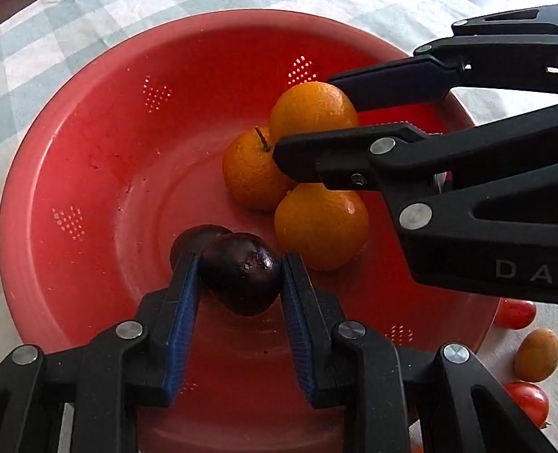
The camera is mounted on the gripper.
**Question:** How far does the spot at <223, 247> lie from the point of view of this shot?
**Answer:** Estimated at 11.1 cm.

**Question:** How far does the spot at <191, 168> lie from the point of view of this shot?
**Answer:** Estimated at 17.6 cm.

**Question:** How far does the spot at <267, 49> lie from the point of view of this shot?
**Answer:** Estimated at 16.4 cm.

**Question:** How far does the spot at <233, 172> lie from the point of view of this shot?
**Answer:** Estimated at 15.1 cm.

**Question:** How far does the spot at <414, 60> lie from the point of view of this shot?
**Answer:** Estimated at 11.5 cm.

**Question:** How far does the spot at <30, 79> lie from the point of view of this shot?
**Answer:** Estimated at 20.3 cm.

